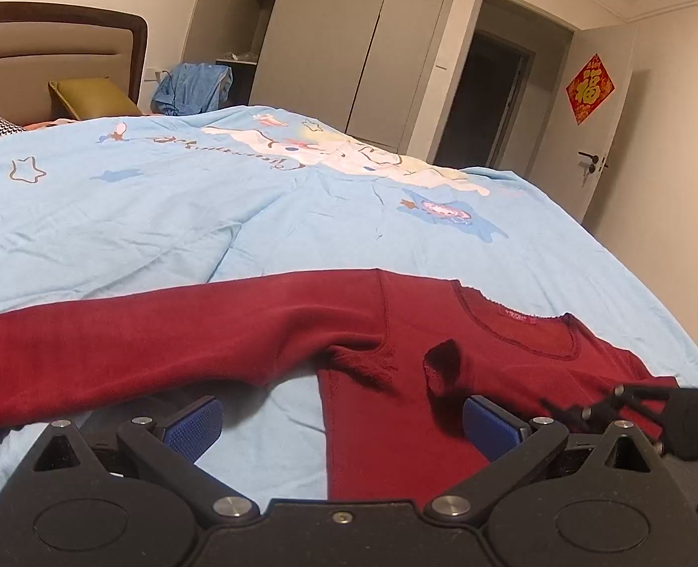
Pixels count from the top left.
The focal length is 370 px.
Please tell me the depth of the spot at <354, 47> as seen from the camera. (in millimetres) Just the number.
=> 2462
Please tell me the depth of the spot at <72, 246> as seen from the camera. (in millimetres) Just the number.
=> 309
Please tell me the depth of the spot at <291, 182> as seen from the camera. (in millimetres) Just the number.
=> 724
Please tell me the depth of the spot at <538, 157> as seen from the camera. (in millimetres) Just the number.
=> 2582
